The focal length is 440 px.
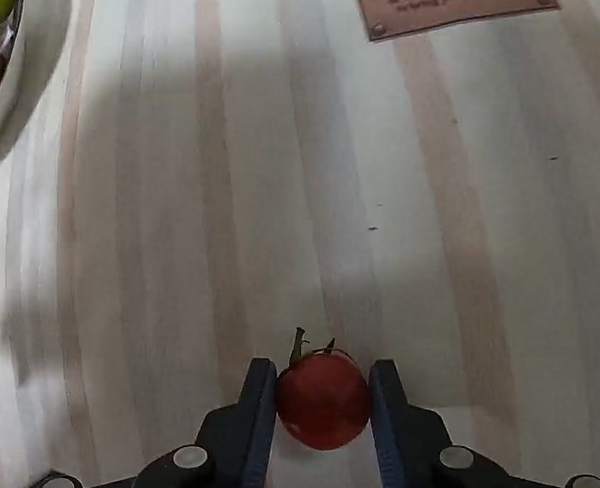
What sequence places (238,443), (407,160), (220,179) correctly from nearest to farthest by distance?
1. (238,443)
2. (407,160)
3. (220,179)

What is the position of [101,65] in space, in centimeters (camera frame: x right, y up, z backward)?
(-9.7, 8.7, -19.0)

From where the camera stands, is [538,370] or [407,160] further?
[407,160]

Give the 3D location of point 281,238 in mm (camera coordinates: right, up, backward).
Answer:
(-6, 2, -141)

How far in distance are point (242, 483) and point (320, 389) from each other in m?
0.042

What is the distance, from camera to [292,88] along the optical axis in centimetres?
15.0

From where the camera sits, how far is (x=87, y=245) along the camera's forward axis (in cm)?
17.1

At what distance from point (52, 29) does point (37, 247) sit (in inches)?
5.45

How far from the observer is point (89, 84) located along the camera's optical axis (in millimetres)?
190

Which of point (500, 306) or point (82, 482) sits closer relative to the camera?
point (500, 306)

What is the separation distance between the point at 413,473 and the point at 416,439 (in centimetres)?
1.1

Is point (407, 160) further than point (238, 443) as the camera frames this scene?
Yes

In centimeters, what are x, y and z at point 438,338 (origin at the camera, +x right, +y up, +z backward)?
(3.9, -2.7, -12.0)

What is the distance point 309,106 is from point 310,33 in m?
0.031

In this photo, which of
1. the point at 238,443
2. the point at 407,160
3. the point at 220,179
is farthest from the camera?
the point at 220,179

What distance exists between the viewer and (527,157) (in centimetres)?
11.9

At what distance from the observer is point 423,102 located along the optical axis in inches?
5.24

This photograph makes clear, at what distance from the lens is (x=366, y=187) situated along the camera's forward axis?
0.135 m

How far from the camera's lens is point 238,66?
159 mm

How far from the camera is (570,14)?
0.120 meters

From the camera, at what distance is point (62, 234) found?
0.178 m

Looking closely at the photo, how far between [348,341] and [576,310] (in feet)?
0.223

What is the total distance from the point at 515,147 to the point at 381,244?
5.1 centimetres
